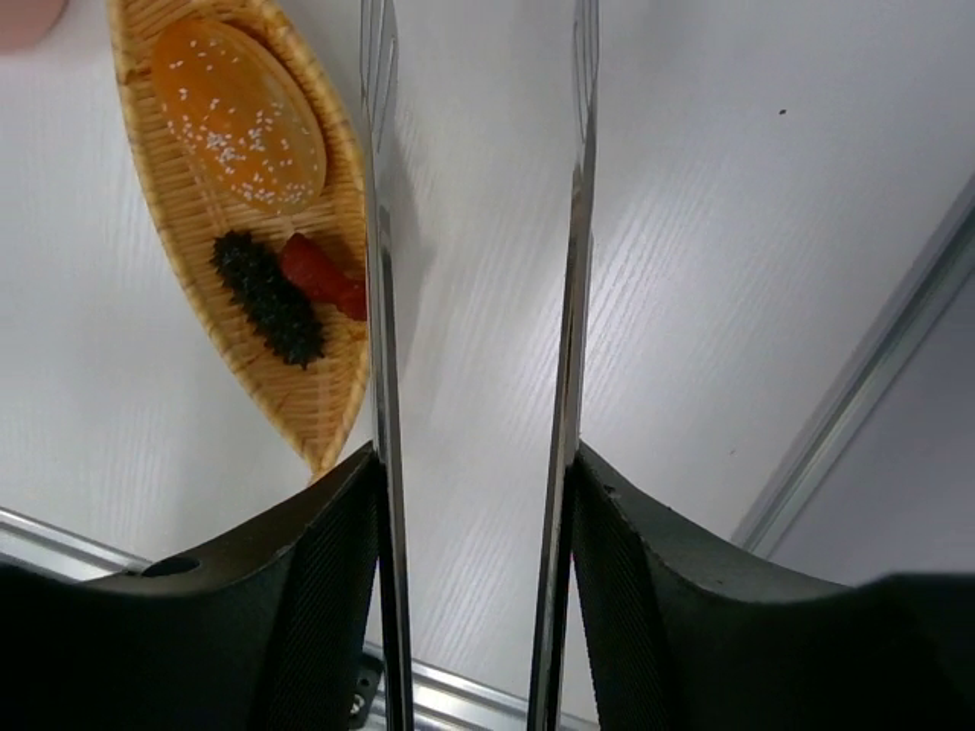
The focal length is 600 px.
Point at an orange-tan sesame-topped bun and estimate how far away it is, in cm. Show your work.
Location: (235, 107)
Opposite edges: (193, 153), (288, 75)
Apparent size = sqrt((288 - 193)**2 + (153 - 75)**2) = 123 px
Physical size ~ 5.1 cm
Distance = focal length * physical size / apparent size = 600 * 5.1 / 123 = 24.9 cm
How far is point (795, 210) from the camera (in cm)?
26.5
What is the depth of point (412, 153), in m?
0.277
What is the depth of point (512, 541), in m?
0.360
